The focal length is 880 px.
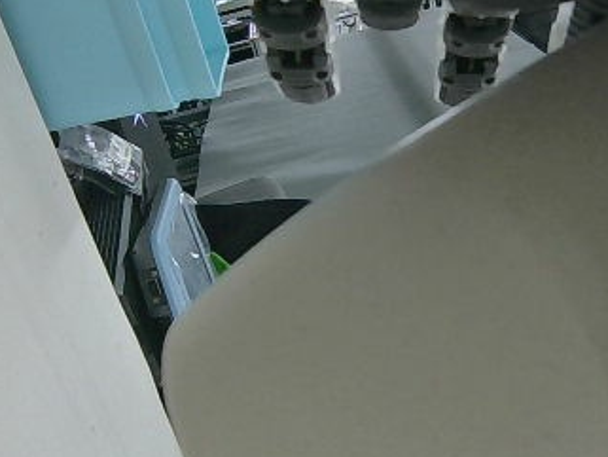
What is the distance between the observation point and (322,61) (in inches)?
7.08

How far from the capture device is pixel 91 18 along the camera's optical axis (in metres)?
0.601

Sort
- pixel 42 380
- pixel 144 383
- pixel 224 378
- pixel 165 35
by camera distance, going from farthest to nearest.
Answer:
pixel 144 383, pixel 165 35, pixel 42 380, pixel 224 378

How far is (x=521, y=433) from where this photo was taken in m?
0.109

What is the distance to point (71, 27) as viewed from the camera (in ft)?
1.979

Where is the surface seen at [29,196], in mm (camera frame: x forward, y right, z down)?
(554, -167, -20)

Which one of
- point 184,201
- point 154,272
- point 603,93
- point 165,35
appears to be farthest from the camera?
point 184,201

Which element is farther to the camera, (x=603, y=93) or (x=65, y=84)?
(x=65, y=84)

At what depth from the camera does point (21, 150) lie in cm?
56.1

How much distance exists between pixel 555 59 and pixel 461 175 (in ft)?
0.067

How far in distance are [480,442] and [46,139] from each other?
1.795ft

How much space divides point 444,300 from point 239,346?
0.032 m

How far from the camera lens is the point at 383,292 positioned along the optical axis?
0.114 m

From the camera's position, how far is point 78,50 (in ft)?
1.999

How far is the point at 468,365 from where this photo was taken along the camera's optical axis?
0.358 ft

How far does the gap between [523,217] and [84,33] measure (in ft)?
1.785

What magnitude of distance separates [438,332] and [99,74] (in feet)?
1.780

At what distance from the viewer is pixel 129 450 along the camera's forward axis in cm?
60.5

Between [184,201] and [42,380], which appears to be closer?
[42,380]

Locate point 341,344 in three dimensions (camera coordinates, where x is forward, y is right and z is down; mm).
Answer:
(117, 5, 15)

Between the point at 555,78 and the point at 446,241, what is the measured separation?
0.026 meters

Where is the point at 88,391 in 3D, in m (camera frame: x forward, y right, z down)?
(0.561, -0.133, 0.101)

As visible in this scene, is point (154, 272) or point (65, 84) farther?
point (154, 272)
